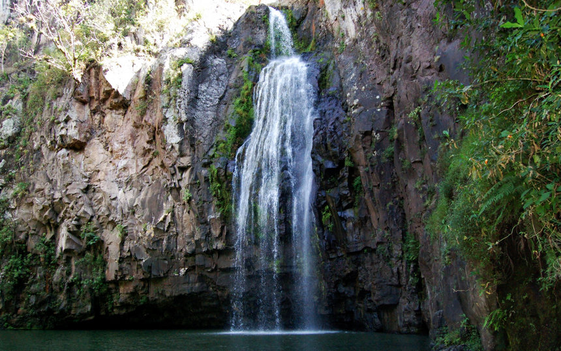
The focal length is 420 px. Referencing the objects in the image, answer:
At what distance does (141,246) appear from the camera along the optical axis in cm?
1800

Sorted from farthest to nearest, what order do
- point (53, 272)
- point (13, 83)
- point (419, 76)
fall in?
point (13, 83) → point (53, 272) → point (419, 76)

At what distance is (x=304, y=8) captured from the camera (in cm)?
2242

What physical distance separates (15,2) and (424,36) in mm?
31416

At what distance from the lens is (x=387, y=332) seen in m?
12.8

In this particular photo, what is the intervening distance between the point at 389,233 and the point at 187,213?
8499 millimetres

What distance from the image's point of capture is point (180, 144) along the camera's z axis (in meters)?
18.1

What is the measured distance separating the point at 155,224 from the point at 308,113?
7.99 m

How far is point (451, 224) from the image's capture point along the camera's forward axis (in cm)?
731

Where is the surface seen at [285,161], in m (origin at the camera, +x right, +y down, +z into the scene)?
(0.19, -0.54, 16.19)

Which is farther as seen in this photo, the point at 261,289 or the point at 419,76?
the point at 261,289

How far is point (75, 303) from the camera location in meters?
18.8

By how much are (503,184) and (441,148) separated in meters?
5.00

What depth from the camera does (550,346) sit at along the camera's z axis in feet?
19.5

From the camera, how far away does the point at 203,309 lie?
17.4 m

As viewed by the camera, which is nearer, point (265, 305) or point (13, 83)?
point (265, 305)

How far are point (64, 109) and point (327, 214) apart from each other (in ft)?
50.0

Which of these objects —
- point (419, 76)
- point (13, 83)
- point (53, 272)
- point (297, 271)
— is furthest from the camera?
point (13, 83)

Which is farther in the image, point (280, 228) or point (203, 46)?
point (203, 46)

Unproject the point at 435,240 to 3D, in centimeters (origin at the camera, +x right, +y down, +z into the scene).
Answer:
(369, 155, 999)

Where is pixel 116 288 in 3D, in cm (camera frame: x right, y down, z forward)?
(-732, 502, 1872)

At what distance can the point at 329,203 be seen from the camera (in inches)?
562

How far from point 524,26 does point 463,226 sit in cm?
345
